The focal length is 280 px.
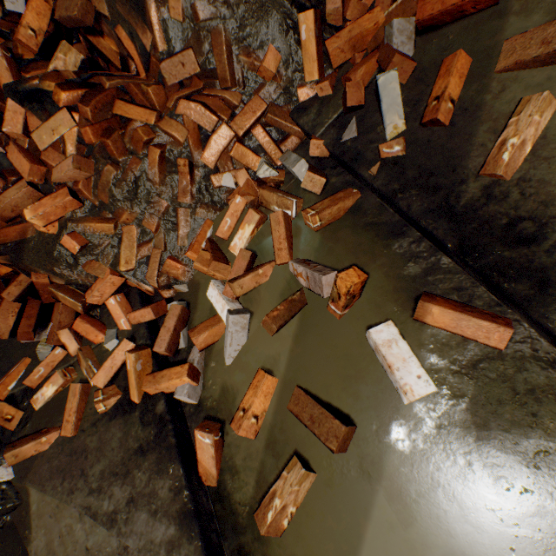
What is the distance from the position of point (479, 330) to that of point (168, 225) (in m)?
1.90

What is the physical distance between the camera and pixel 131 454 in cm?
160

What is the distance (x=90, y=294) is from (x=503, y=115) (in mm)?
2562

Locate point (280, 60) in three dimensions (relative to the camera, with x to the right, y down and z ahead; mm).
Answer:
(13, -1312, 1676)

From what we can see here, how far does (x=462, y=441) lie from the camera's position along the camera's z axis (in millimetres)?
1021

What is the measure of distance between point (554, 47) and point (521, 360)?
114cm

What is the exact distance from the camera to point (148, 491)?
1.47 meters

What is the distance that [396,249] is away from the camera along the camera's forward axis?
1356mm

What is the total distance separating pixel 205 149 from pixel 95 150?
28.0 inches

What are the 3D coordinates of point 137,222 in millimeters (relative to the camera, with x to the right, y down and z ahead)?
(-1001, -394, 1983)

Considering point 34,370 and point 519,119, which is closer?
point 519,119

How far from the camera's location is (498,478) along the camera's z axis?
949 mm

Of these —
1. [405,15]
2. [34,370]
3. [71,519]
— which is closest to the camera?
[405,15]

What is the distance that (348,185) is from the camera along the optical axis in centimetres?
160

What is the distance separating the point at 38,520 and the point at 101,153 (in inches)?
90.0

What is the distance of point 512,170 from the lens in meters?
1.07

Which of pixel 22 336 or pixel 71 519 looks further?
pixel 22 336

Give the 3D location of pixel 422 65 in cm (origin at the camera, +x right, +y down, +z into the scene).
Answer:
(72, -106, 139)

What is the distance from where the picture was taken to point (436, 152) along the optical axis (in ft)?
4.13

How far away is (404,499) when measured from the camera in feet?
3.46

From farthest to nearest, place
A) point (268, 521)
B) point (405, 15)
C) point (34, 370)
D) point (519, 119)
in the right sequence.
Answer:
1. point (34, 370)
2. point (405, 15)
3. point (268, 521)
4. point (519, 119)

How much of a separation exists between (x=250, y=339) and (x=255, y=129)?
4.53ft

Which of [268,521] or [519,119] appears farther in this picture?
[268,521]
